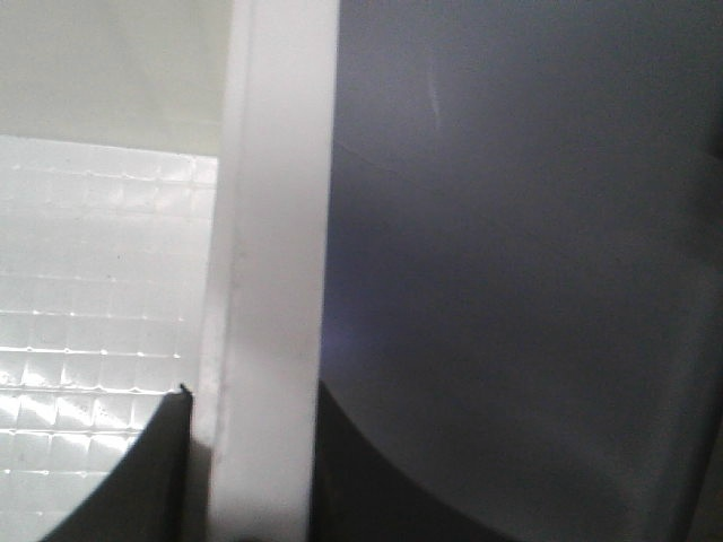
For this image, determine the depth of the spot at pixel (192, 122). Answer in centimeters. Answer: The depth is 25.5 centimeters.
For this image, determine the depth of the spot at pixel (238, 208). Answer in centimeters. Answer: The depth is 9.4 centimeters.
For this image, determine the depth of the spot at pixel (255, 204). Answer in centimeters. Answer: The depth is 9.4 centimeters.
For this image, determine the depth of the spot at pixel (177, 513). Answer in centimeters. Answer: The depth is 8.8 centimeters.
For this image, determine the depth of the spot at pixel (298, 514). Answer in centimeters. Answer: The depth is 8.4 centimeters.
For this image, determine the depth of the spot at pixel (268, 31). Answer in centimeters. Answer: The depth is 9.9 centimeters.
